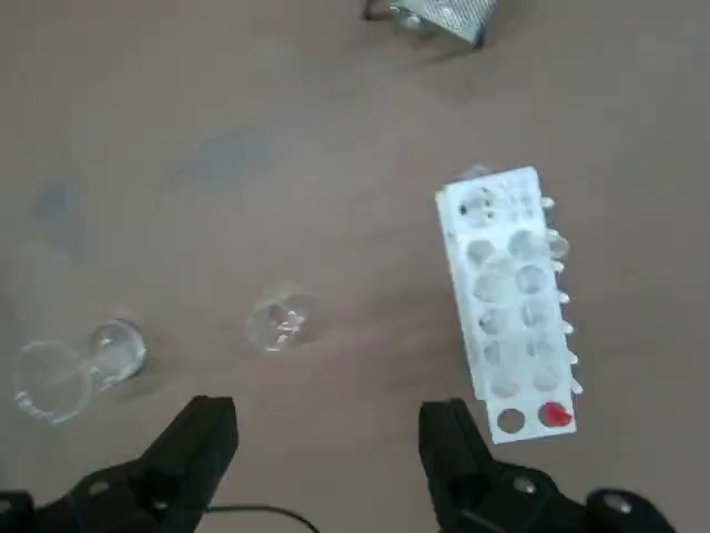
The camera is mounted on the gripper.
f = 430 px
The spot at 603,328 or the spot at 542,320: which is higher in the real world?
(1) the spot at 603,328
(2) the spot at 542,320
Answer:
(2)
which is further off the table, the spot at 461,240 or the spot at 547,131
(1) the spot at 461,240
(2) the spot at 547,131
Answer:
(1)
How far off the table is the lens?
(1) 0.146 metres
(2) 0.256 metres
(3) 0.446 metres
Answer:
(3)
